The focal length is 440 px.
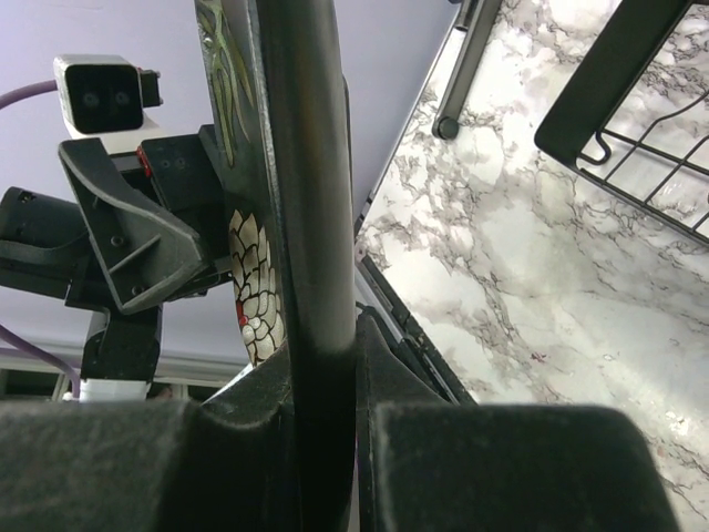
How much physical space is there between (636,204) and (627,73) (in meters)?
0.090

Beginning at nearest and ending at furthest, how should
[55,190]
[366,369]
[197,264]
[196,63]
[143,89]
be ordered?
[366,369] < [197,264] < [143,89] < [196,63] < [55,190]

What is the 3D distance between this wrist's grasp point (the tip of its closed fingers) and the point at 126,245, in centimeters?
14.5

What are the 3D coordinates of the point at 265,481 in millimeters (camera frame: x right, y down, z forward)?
(-12, 29, 58)

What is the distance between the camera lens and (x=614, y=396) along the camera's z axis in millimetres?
297

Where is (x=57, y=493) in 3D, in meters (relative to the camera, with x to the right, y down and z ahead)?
(-0.021, 0.016, 0.030)

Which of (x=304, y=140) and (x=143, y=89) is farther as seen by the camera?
(x=143, y=89)

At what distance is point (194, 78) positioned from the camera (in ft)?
1.795

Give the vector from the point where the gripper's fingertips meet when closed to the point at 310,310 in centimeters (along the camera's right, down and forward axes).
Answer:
(-0.3, -1.1, -6.4)

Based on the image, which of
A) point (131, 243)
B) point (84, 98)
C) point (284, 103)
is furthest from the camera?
point (84, 98)

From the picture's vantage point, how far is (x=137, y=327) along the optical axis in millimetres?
344

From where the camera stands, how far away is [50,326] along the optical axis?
0.663 meters

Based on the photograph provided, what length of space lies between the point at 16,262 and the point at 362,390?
319mm

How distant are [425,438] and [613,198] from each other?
1.169 feet

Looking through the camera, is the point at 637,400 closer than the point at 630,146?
Yes

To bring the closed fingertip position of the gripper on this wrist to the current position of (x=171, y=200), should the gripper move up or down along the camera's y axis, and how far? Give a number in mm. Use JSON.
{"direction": "up", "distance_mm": 60}

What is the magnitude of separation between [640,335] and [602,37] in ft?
0.647

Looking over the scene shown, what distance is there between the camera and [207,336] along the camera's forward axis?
0.753 meters

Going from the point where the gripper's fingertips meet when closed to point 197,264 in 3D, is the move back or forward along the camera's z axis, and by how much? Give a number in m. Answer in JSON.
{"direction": "forward", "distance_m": 0.044}

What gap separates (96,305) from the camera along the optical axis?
13.10 inches

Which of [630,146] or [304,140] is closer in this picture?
[304,140]

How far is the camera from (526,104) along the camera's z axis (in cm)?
42.2

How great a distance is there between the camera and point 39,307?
64.3 cm

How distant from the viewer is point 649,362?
0.282 meters

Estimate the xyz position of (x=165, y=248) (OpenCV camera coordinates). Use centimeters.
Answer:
(-9.2, -0.9, 20.8)

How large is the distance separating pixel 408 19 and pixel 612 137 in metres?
0.376

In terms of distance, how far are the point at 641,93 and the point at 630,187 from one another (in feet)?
0.241
